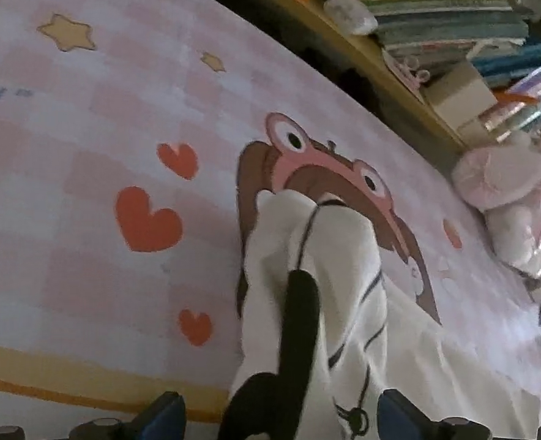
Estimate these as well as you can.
What's the camera depth reading for the spot at pixel (x=509, y=415)? I need it in cm.

23.4 centimeters from the camera.

Distance of the spot at pixel (x=215, y=19) from the lens? I need it in cm.

Roughly 34.9 centimeters from the viewpoint.

Camera-wise, the spot at pixel (x=134, y=117) or the spot at pixel (x=134, y=398), which is closer?

The spot at pixel (x=134, y=398) is nearer.

What depth does the camera see the spot at pixel (x=392, y=51) at? I need it in cm.

Around 51.1 centimeters.

I'd like to know the distance between the spot at pixel (x=210, y=323) and the spot at pixel (x=134, y=398). I need it in cm.

That's roughly 5.1 centimeters.

Please report the distance between the lens and the spot at pixel (x=210, y=323). I need it in cm.

Estimated at 18.9 centimeters.

The spot at pixel (x=18, y=255) closer than 9.6 centimeters to the lens?

no

